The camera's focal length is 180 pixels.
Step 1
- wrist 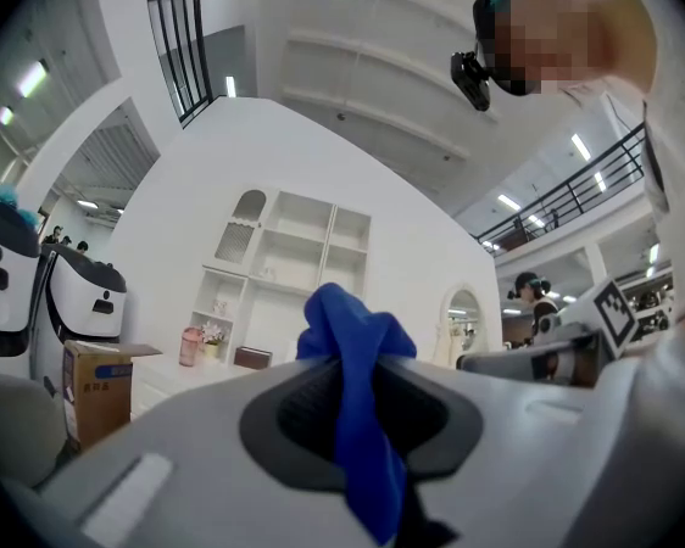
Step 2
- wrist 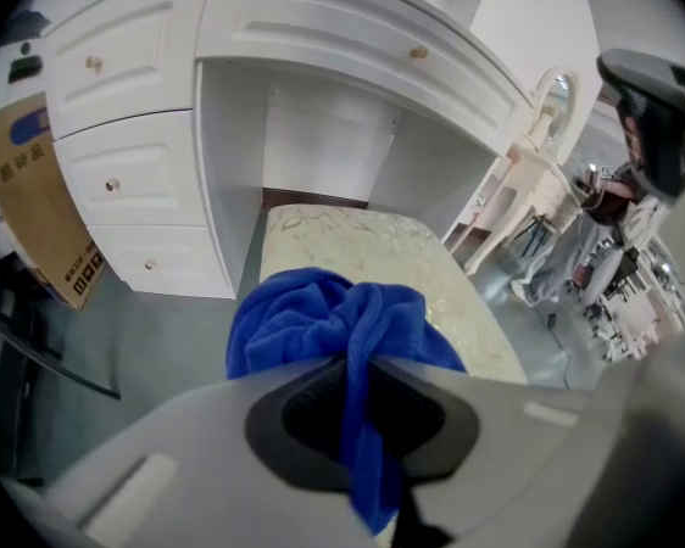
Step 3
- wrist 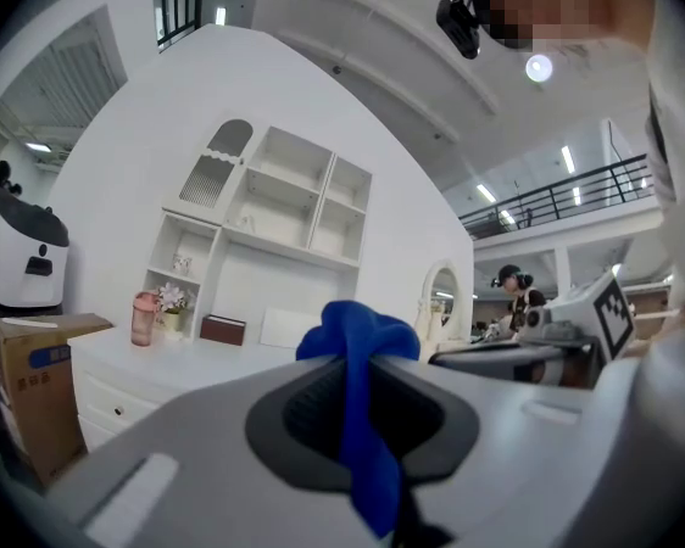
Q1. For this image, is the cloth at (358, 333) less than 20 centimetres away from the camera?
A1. Yep.

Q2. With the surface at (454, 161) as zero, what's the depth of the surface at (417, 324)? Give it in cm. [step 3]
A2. Approx. -308 centimetres.

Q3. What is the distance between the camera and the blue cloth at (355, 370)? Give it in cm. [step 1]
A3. Approx. 10 centimetres.

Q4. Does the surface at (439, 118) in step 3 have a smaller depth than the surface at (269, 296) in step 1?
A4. Nope.

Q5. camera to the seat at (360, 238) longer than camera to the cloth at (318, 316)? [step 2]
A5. Yep.

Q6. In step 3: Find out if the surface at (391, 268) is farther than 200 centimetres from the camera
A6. Nope.

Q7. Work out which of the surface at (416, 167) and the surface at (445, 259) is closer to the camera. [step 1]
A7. The surface at (445, 259).

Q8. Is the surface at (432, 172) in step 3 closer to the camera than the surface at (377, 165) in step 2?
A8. Nope.

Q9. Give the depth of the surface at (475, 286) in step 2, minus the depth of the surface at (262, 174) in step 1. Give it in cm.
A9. -55 centimetres.

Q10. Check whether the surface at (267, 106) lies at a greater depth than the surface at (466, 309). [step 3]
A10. Nope.

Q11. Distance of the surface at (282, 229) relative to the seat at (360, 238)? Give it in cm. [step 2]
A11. Approx. 8 centimetres.

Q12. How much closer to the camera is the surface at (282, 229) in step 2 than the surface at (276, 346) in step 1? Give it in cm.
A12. 97 centimetres.

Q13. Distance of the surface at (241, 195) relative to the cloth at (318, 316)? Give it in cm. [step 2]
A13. Approx. 58 centimetres.

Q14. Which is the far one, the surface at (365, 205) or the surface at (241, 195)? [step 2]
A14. The surface at (365, 205).

